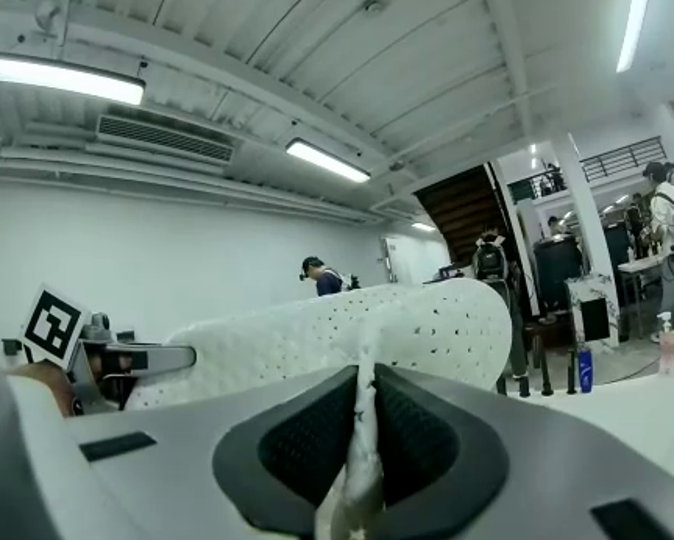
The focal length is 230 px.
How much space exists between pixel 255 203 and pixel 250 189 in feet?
1.421

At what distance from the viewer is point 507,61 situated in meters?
1.220

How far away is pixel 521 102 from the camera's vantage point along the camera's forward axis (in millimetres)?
1586

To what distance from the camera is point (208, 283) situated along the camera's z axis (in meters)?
2.504

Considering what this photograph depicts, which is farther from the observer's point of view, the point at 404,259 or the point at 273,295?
the point at 404,259

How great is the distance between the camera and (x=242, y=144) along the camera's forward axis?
2.278 metres

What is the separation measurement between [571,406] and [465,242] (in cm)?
396.5

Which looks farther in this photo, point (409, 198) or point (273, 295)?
point (409, 198)

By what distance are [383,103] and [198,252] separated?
246.2 cm

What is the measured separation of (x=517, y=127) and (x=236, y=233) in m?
3.867

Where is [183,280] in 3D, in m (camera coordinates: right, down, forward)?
(-1.612, 0.120, 2.320)

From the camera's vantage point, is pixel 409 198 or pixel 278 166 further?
pixel 409 198

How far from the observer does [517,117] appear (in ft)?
6.732

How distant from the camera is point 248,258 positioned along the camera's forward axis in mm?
2911

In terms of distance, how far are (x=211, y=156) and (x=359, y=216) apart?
2.576m

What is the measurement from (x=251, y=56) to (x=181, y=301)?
2270mm

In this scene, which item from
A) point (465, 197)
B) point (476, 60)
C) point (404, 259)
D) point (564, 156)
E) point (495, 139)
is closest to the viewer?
point (476, 60)

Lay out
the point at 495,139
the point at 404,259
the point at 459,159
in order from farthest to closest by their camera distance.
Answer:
the point at 404,259 > the point at 459,159 > the point at 495,139

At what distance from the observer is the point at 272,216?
328.2 cm

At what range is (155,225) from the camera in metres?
2.188

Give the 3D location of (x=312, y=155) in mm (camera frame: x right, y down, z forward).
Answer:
(-253, -1092, 2127)

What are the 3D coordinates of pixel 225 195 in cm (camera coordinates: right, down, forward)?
(-138.9, -88.7, 274.9)

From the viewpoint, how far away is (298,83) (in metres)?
1.626
